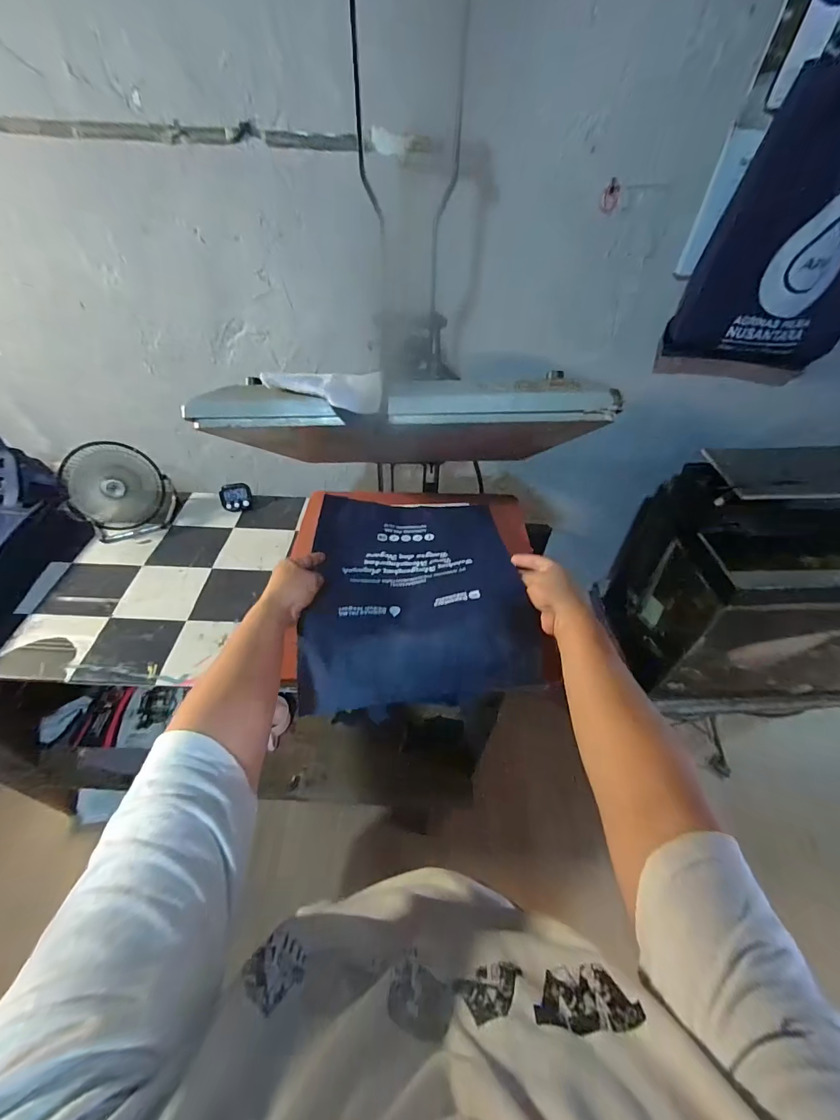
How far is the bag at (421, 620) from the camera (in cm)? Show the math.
Edge pixels: (297, 643), (551, 643)
Real span ≈ 36.7 cm
Apparent span = 551 − 297 = 254 px
Focal length ≈ 410 px
Distance = focal length × real span ÷ apparent span = 410 × 36.7 ÷ 254 = 59.2 cm
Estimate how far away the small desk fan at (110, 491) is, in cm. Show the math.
Edge pixels: (64, 491), (176, 491)
Real span ≈ 23.5 cm
Apparent span = 176 − 64 = 112 px
Distance = focal length × real span ÷ apparent span = 410 × 23.5 ÷ 112 = 86.0 cm
